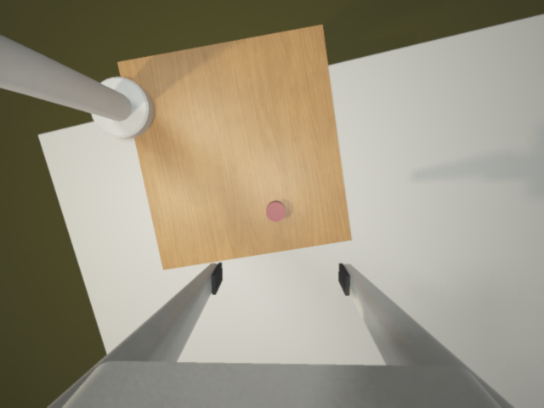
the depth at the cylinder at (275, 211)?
43.4 centimeters
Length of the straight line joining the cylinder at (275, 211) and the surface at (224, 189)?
9.3 centimeters
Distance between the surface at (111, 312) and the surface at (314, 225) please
38.3 centimeters
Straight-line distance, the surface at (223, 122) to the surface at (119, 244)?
27.0 centimeters
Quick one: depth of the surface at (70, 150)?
45.2 centimeters
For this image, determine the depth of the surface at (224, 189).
45.4 centimeters
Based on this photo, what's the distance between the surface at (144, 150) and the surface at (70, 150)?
12.3 centimeters
